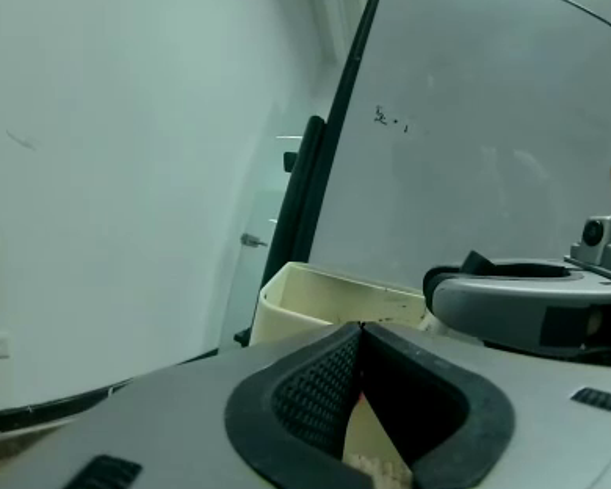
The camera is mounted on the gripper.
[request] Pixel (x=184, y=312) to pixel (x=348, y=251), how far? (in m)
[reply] 1.7
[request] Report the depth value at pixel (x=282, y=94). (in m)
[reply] 2.0
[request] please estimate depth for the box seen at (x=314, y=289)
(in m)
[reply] 0.2
